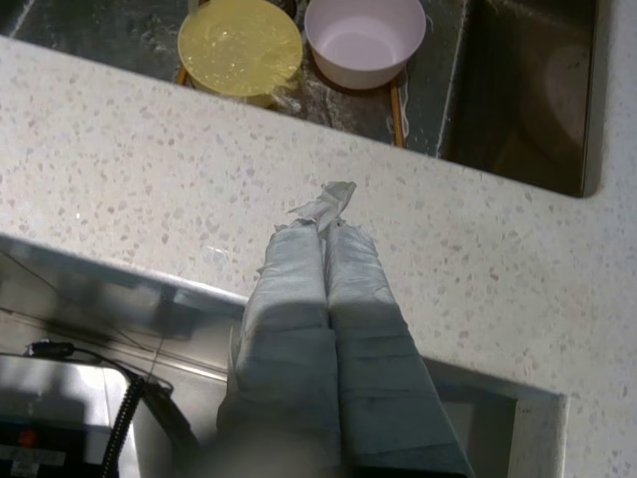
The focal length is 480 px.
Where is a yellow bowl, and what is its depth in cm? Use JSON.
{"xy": [239, 35], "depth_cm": 46.2}
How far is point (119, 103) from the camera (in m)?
0.236
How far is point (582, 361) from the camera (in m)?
0.215
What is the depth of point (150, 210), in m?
0.221
